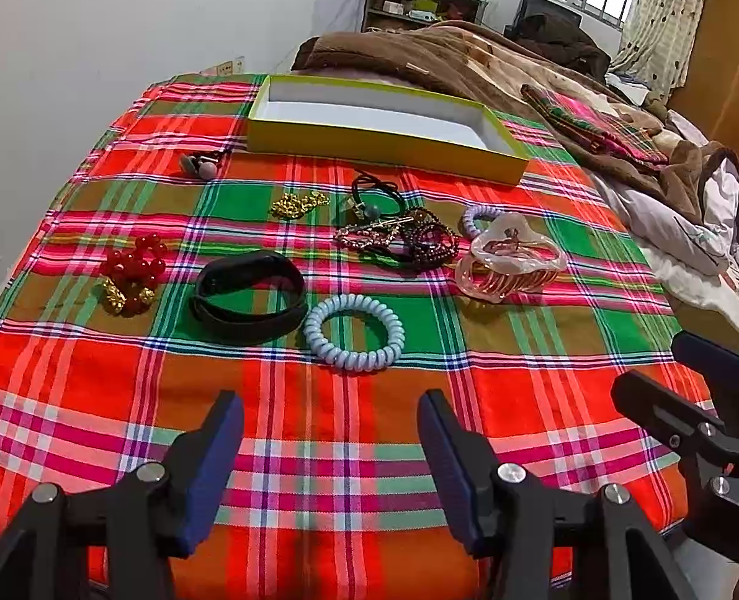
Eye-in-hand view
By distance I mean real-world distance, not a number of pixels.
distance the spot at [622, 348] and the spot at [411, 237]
about 19 cm
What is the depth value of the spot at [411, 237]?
about 27 cm
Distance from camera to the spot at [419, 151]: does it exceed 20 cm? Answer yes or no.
yes
